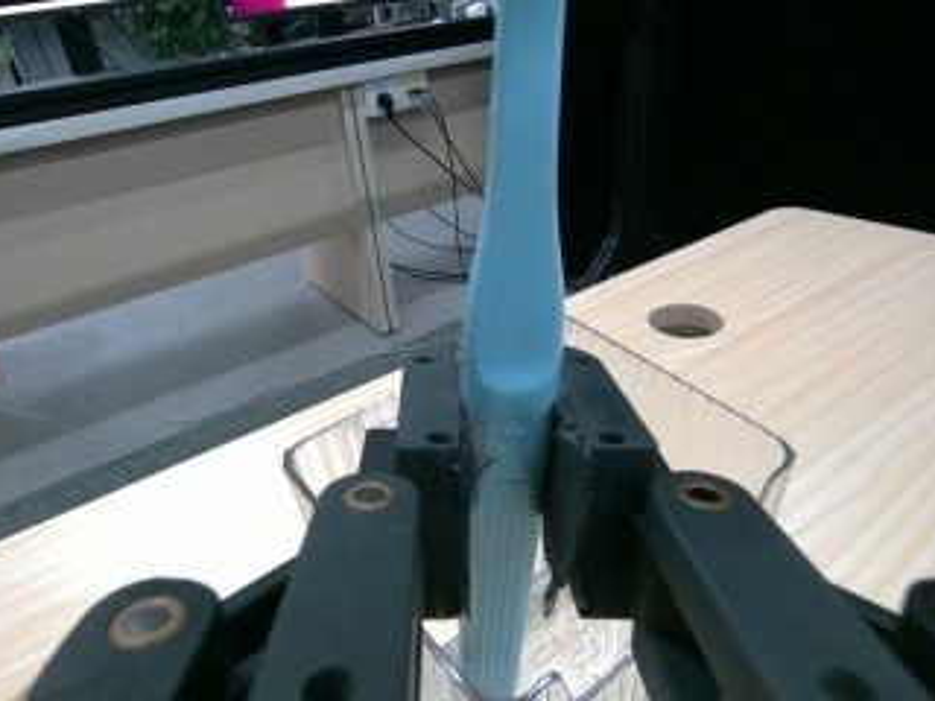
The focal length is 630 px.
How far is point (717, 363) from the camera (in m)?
0.393
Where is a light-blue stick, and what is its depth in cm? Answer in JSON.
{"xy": [512, 308], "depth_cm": 8.1}
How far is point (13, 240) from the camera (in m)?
1.283
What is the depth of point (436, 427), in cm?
8.1
